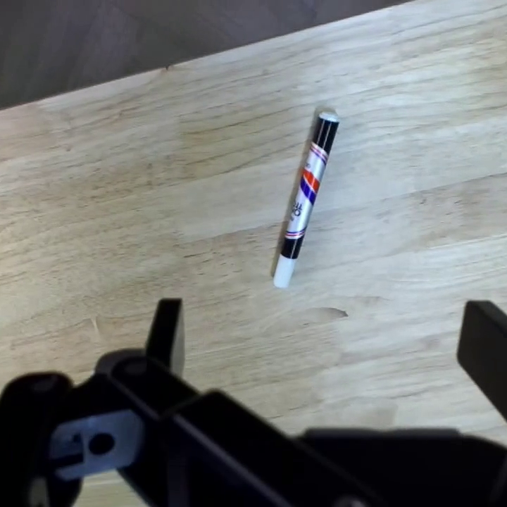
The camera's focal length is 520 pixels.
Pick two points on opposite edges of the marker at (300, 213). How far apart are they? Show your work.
Real size ~ 14.7 cm
Edge pixels: (280, 287), (330, 112)
Size in the image = sqrt((330 - 280)**2 + (287 - 112)**2) = 182 px
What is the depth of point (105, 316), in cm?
46.9
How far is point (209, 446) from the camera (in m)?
0.085
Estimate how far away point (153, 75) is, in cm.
38.1
